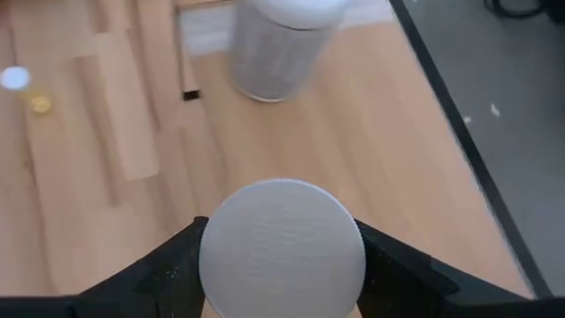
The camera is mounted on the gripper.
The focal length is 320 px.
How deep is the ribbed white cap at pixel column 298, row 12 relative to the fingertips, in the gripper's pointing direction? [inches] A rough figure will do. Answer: 3 inches in the pointing direction.
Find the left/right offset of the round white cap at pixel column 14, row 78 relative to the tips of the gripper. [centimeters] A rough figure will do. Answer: About 25 centimeters left.
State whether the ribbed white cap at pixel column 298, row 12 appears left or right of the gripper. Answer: Confirmed: right.
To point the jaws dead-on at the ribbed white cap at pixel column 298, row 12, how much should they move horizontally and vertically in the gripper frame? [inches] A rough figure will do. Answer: You'd move 1 inch right and 3 inches up.
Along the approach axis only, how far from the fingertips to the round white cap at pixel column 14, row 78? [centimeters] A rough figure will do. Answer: Something like 23 centimeters.
